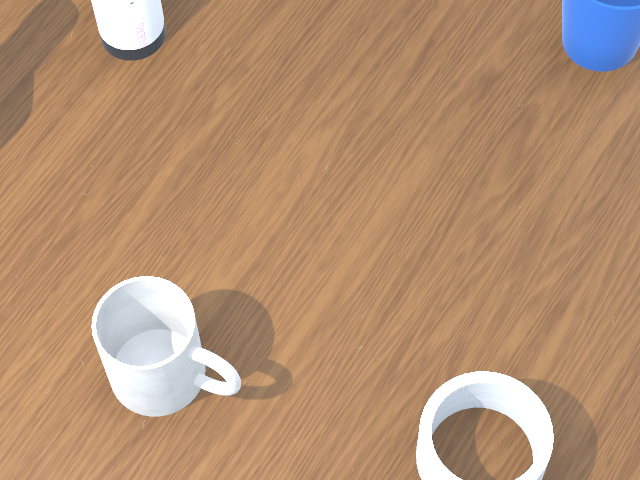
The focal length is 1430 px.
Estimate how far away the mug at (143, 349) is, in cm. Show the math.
True size ≈ 7.0 cm
Edge pixels: (103, 365), (197, 330)
Size in pixels = √((197 - 103)² + (365 - 330)²) = 100 px
Distance from the camera = focal length × true size / size in pixels = 1430 × 7.0 / 100 = 100.1 cm
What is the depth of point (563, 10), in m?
1.158
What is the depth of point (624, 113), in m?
1.170
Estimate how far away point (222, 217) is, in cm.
112.8
